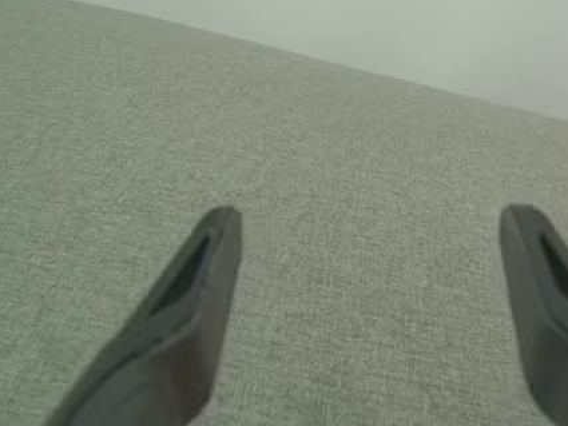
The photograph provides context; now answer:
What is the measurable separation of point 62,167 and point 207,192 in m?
0.061

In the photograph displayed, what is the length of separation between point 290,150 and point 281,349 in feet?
0.401

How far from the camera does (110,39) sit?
0.401 meters

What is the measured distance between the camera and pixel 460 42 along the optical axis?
57.4cm

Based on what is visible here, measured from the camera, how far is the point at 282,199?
0.916 feet

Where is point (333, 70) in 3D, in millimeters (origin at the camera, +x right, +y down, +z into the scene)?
(33, -95, 429)

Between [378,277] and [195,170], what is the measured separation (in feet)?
0.313

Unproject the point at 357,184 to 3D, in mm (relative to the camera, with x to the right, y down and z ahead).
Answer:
(34, -13, 298)

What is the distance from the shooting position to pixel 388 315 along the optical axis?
9.18 inches

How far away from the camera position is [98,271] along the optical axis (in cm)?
23.5

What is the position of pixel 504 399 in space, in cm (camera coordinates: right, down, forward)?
(7.2, 6.2, 21.2)

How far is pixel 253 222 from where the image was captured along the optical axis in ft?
0.869

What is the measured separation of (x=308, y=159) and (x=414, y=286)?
91 mm

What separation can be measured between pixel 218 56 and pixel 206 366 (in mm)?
343

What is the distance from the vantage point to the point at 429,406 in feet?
0.677

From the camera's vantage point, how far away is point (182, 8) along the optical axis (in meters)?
0.599

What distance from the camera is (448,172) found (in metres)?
0.321

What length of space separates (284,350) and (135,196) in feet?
0.307
